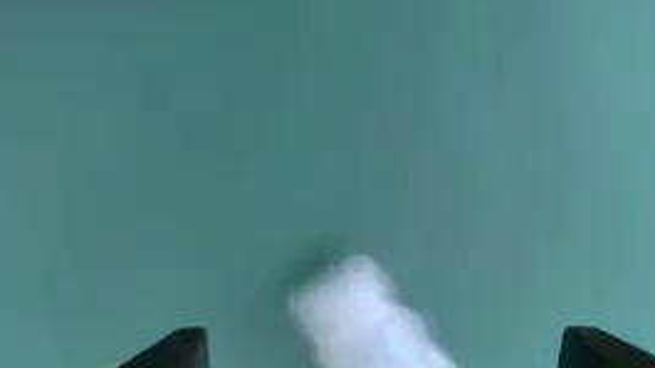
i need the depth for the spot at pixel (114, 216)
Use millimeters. Close to 274 millimeters.
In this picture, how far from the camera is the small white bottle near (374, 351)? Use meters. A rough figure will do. Roughly 0.29 meters from the viewpoint.
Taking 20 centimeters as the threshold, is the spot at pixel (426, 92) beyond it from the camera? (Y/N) Y.
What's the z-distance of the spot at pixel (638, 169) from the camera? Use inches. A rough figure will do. Close to 12 inches.
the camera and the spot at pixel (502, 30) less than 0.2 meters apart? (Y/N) N.
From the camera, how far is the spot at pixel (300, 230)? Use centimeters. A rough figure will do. Close to 29 centimeters.
